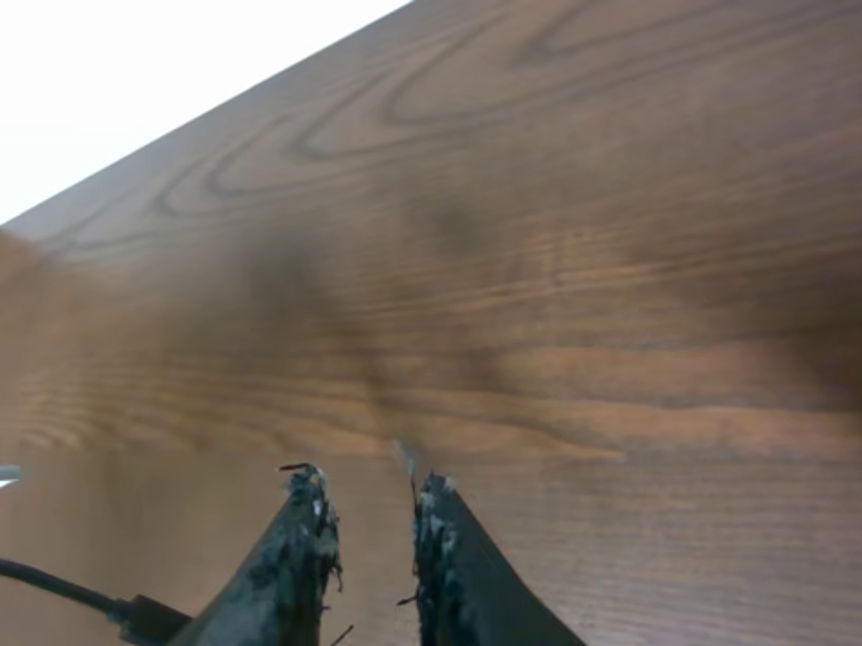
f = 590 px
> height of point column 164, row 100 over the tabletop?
3.3 centimetres
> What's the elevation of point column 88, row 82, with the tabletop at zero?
9.1 centimetres
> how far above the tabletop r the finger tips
17.7 centimetres
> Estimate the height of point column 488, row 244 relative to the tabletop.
0.0 centimetres
